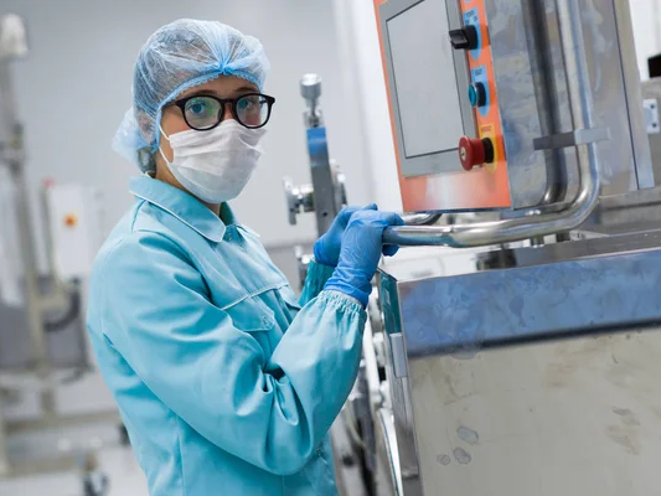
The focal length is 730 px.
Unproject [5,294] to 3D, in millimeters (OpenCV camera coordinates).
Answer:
(-1802, 258, 4036)

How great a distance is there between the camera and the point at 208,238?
1.07 meters

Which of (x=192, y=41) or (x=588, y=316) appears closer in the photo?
(x=588, y=316)

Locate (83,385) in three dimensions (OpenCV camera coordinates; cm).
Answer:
(-151, 84, 447)

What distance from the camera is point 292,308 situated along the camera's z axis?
1219mm

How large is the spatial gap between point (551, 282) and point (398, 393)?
240 millimetres

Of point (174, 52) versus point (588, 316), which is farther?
point (174, 52)

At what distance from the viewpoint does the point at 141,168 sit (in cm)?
120

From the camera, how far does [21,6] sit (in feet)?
13.9

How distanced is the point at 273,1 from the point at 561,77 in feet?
12.0

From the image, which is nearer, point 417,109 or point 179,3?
point 417,109

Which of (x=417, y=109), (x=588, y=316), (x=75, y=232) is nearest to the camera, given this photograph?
(x=588, y=316)

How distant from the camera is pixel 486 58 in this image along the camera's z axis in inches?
36.8

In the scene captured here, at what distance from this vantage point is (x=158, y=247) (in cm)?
96

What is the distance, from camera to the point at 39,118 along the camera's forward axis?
14.0 ft

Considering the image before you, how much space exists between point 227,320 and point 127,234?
7.2 inches

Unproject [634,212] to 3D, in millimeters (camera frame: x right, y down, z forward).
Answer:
(602, -70, 1450)

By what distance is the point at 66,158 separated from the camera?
14.1 feet

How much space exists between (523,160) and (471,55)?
166 millimetres

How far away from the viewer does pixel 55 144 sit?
4283mm

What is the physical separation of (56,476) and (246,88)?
3188 mm

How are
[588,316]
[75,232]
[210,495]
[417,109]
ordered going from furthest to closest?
[75,232], [417,109], [210,495], [588,316]

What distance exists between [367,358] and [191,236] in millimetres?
723
